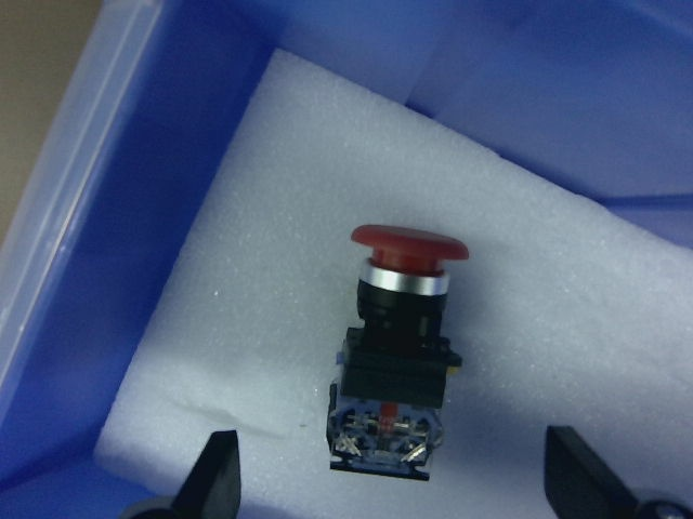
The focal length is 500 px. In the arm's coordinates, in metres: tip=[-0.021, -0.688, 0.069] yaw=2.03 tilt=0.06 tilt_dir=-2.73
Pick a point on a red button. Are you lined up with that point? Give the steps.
Red button: pixel (403, 249)
Going straight down, the gripper lands at: (388, 441)
Error right in the image ≈ 0.006 m
Error up in the image ≈ 0.061 m
Image right, in the arm's axes = (cos(yaw), sin(yaw)) = (cos(2.03), sin(2.03)) = (-0.443, 0.896)
Image up, in the arm's axes = (-sin(yaw), cos(yaw)) = (-0.896, -0.443)
Move = error right · image right + error up · image up = 0.006 · (-0.443, 0.896) + 0.061 · (-0.896, -0.443) = (-0.057, -0.022) m
New position = tip + move = (-0.021, -0.688) + (-0.057, -0.022) = (-0.078, -0.710) m
Length of the move = √((-0.057)² + (-0.022)²) = 0.061 m
Lined up (within 0.02 m)? 0.061 ≥ 0.02, so no
